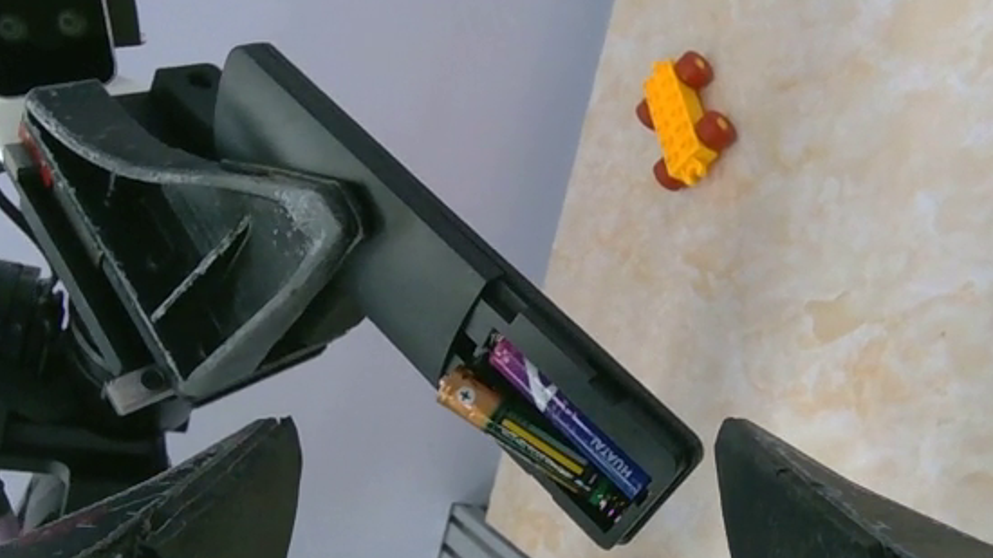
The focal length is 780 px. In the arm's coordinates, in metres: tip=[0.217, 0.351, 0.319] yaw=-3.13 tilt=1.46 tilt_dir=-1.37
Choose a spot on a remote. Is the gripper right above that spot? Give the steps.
Remote: at (408, 277)
Spot straight below the gripper: (584, 451)
Offset right in the image: about -0.020 m
Offset up in the image: about 0.040 m
Image right, in the arm's axes = (cos(yaw), sin(yaw)) = (cos(-3.13), sin(-3.13)) = (-1.000, -0.012)
Image up, in the arm's axes = (-sin(yaw), cos(yaw)) = (0.012, -1.000)
Move = offset right * image right + offset up * image up = -0.020 * (-1.000, -0.012) + 0.040 * (0.012, -1.000) = (0.020, -0.040) m
Goal = tip + move = (0.217, 0.351) + (0.020, -0.040) = (0.237, 0.311) m
Distance to move = sqrt(0.020^2 + (-0.040)^2) = 0.045 m
Lined up (within 0.02 m)? 0.045 >= 0.02, so no
